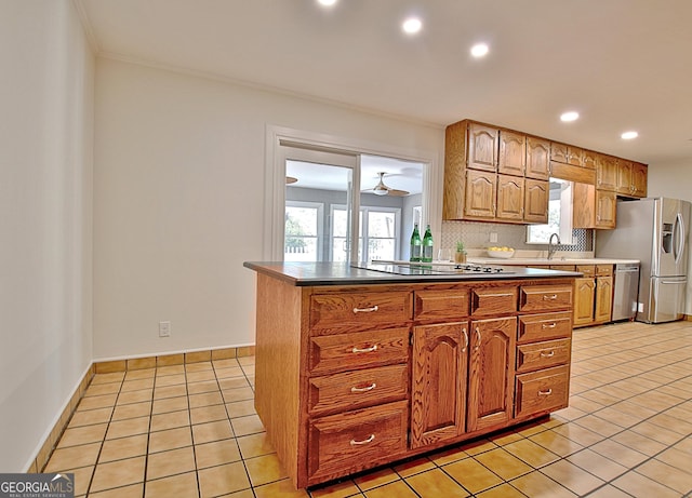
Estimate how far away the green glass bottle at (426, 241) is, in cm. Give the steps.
Edges: (428, 224), (426, 262)
True size ~ 25.6 cm
Apparent size = sqrt((428 - 426)**2 + (262 - 224)**2) = 38 px
Focal length ~ 370 px
Distance = focal length * true size / apparent size = 370 * 25.6 / 38 = 249.3 cm
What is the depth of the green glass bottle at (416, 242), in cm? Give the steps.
Edges: (416, 223), (415, 262)
True size ~ 26.4 cm
Apparent size = sqrt((416 - 415)**2 + (262 - 223)**2) = 39 px
Distance = focal length * true size / apparent size = 370 * 26.4 / 39 = 250.5 cm
